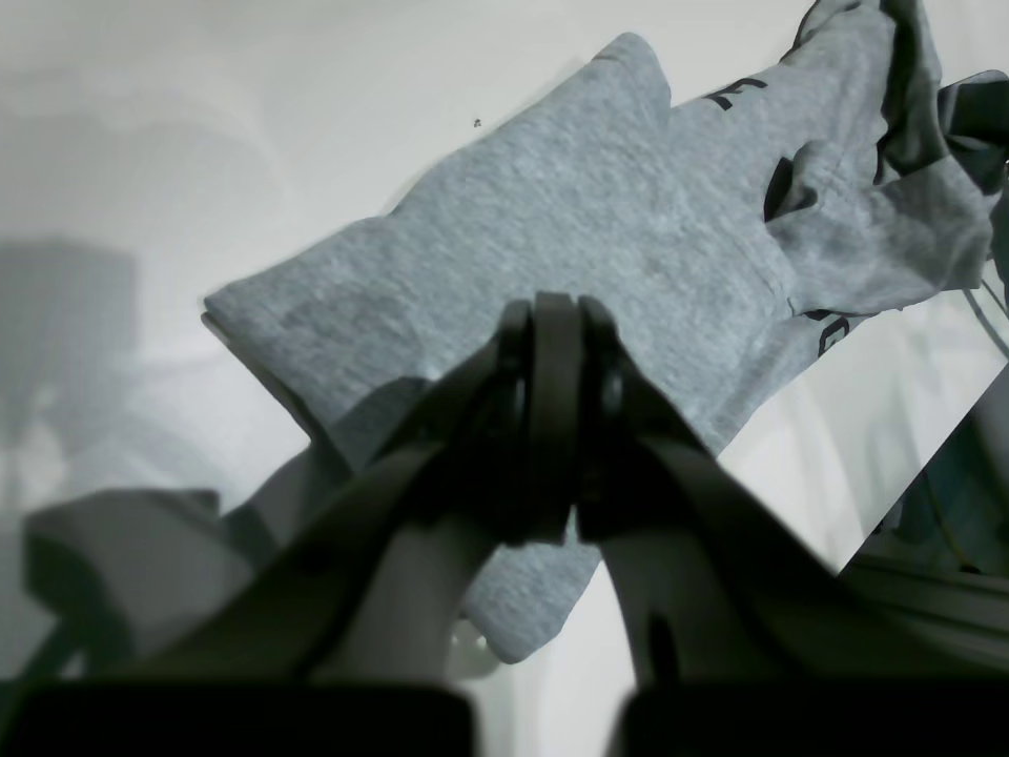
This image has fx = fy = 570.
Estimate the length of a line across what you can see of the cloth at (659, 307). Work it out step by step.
Physical span ≈ 19.1 cm
Endpoints: (532, 106), (737, 430)
Span in pixels = sqrt((737 - 532)^2 + (430 - 106)^2) = 383 px
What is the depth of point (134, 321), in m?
0.18
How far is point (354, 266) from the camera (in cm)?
21.7
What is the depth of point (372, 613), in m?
0.06
